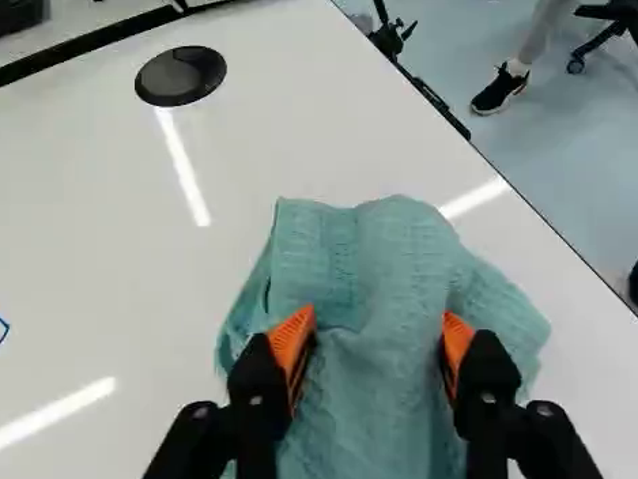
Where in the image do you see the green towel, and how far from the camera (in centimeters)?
(380, 261), 18.4 centimeters

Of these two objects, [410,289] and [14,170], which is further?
[14,170]

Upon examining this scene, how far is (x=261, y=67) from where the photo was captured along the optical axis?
353 millimetres

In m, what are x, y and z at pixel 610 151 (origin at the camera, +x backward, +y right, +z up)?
(-1.152, 1.163, 0.358)

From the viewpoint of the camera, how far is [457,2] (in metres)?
1.72

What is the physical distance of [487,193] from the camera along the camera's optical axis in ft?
0.80

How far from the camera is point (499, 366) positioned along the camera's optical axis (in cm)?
10.9

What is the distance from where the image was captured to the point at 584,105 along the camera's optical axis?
128.0cm

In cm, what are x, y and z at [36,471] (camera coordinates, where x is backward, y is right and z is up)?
(-19.9, -16.2, -13.4)

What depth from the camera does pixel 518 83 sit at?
1276 millimetres

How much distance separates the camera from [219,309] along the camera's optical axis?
9.17 inches

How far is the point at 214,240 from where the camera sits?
26.1cm

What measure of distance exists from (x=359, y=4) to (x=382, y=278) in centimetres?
205.3

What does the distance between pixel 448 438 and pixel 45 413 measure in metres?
0.24

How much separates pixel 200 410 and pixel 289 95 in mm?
287

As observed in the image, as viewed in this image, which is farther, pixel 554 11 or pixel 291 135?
pixel 554 11

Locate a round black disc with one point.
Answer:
(180, 75)

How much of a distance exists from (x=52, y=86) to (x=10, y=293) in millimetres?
230

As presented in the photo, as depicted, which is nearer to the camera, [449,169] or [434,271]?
[434,271]
